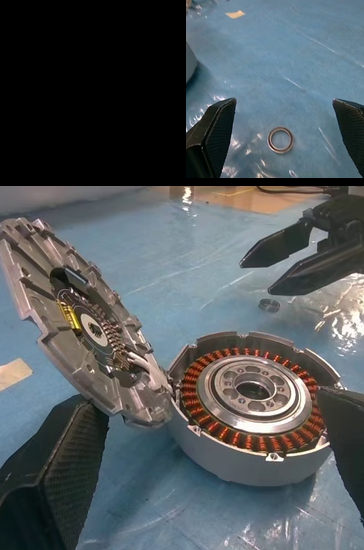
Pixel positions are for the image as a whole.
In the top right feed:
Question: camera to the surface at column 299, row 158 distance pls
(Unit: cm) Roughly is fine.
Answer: Approximately 11 cm.

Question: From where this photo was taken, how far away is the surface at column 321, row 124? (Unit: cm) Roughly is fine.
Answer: Approximately 13 cm.

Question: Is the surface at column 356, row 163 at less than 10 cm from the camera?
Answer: Yes.

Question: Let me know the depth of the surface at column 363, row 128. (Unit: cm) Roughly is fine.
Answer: Approximately 7 cm.

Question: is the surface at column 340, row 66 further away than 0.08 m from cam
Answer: Yes.

